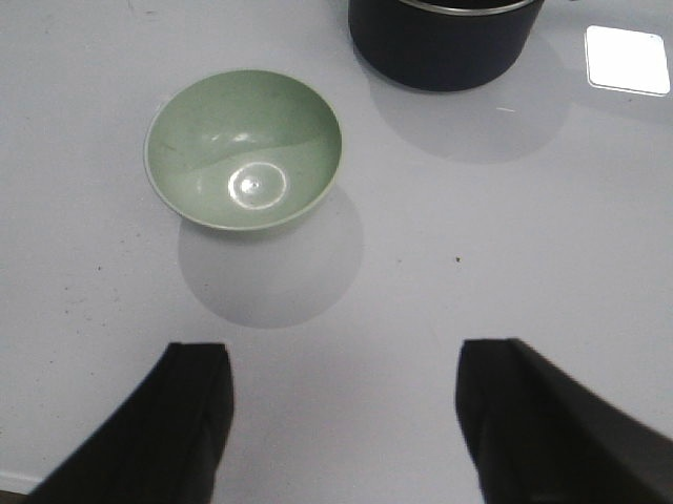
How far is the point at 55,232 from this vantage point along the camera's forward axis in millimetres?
381

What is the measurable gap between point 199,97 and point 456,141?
20.8cm

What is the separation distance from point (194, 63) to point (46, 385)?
11.29 inches

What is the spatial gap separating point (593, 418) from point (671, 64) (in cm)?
51.3

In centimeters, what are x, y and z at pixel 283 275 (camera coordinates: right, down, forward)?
(-3.6, 2.6, 37.2)

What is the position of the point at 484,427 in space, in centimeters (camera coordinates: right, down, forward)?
(2.8, 3.5, 9.6)

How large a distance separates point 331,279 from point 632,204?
0.243 meters

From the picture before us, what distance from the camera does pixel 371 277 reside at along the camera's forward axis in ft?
1.222

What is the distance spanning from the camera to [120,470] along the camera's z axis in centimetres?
7.6

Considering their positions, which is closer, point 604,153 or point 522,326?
point 522,326

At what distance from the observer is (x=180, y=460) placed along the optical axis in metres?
0.079

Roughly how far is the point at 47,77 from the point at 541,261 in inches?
16.97

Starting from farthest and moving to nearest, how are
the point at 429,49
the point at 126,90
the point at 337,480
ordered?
the point at 126,90 → the point at 429,49 → the point at 337,480

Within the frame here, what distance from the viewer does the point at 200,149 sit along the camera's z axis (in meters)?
0.406

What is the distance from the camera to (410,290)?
36.9 centimetres

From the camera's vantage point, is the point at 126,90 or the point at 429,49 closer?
the point at 429,49

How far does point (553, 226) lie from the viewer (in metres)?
0.396

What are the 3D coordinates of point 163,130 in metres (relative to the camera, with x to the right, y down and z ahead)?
(-0.120, -0.078, 0.369)

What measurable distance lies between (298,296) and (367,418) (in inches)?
3.68

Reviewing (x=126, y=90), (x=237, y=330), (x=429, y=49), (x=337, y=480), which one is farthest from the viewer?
(x=126, y=90)

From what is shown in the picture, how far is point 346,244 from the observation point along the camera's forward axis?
0.384 meters

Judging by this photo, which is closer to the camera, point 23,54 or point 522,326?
point 522,326

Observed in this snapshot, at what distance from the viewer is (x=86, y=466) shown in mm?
76
